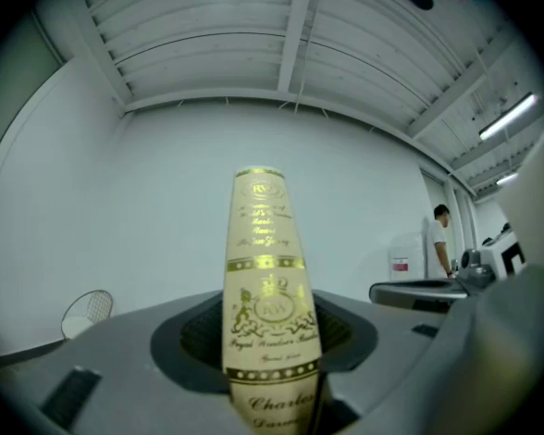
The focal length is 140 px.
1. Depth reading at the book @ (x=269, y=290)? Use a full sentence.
The estimated depth of the book @ (x=269, y=290) from the camera is 7.5 cm.
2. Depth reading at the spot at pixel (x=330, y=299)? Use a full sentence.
The estimated depth of the spot at pixel (x=330, y=299) from the camera is 8.2 cm.
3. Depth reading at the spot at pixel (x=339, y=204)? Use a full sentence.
The estimated depth of the spot at pixel (x=339, y=204) from the camera is 109.4 cm.
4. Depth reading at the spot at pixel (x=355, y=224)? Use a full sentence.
The estimated depth of the spot at pixel (x=355, y=224) from the camera is 106.0 cm.
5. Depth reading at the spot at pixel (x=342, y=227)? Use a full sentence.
The estimated depth of the spot at pixel (x=342, y=227) from the camera is 103.6 cm.
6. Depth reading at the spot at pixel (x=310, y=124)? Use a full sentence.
The estimated depth of the spot at pixel (x=310, y=124) from the camera is 136.3 cm.
